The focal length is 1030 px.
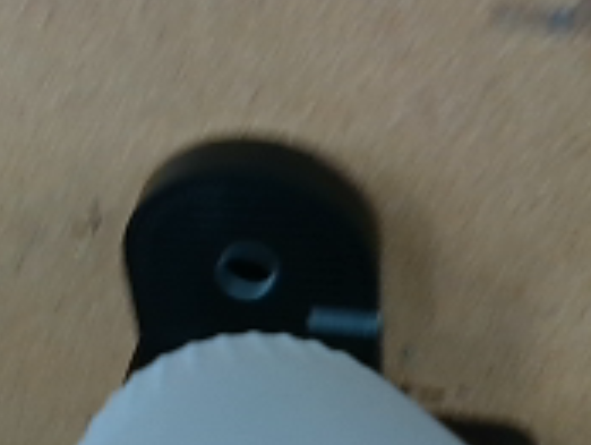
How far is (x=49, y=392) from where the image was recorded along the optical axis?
1.947 feet

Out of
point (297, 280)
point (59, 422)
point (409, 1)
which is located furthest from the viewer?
point (59, 422)

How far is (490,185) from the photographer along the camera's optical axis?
464 mm

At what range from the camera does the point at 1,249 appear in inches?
20.89

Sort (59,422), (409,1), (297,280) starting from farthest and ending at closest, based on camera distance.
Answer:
(59,422) → (297,280) → (409,1)

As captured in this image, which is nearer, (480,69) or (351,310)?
(480,69)

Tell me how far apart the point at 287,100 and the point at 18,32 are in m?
0.122

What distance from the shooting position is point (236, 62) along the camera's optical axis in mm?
444

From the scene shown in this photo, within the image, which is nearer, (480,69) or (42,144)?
(480,69)

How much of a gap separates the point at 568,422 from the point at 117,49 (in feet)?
0.973

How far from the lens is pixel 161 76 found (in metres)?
0.453

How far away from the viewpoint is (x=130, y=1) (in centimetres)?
43.4

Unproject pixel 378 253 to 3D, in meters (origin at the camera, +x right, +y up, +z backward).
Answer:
(0.038, -0.014, -0.480)

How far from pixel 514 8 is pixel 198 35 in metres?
0.129

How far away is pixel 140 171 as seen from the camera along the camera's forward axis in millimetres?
487

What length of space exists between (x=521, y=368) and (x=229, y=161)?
18.8 cm

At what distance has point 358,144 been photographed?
1.513ft

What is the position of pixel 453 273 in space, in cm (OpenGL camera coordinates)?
(7.4, -2.4, -49.7)

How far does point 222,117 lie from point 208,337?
113 mm

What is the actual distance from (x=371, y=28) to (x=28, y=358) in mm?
283

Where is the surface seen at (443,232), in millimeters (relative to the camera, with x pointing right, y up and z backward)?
(68, -5, -483)

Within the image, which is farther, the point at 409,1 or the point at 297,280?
the point at 297,280

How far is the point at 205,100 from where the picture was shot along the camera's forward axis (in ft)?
1.502
